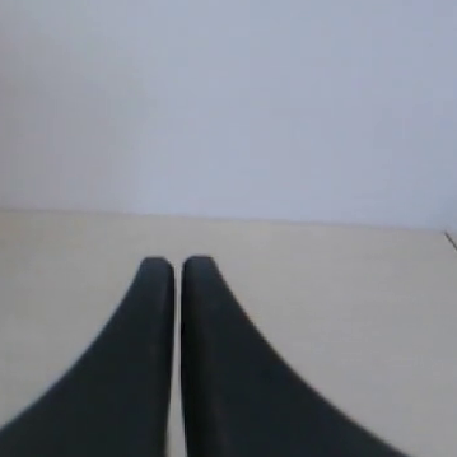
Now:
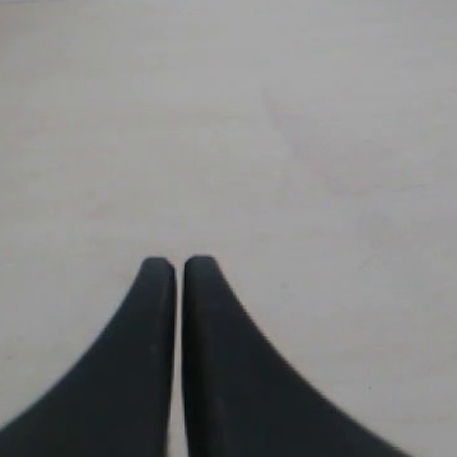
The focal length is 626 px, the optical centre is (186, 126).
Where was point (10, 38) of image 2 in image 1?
[32, 259]
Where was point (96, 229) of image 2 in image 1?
out of view
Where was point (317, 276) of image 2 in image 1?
out of view
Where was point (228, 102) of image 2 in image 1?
hidden
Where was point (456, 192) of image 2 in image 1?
out of view
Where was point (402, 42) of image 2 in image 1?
[393, 311]
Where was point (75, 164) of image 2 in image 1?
hidden
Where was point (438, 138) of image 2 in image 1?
[420, 441]
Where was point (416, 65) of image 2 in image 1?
[405, 343]
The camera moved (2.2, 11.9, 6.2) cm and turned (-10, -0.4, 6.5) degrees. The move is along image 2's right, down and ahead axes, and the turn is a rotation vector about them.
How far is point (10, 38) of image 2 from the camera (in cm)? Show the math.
Match in image 1: (32, 259)
Lens distortion: small
Corrected for the turn = (32, 259) rotated by (10, 0.4, -6.5) degrees = (50, 164)
Shift in y = 164 - 38 = 126 px
Pixels from centre = 164 - 126 = 38 px
Depth = (focal length * move down - pixels from centre * move ahead) / shift = (626 * 11.9 - 38 * 6.2) / 126 = (7449.4 - 235.6) / 126 = 7213.8 / 126 = 57.3 cm
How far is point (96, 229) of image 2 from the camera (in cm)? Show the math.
Match in image 1: out of view, so can't triangulate
Depth ~ 37.3 cm
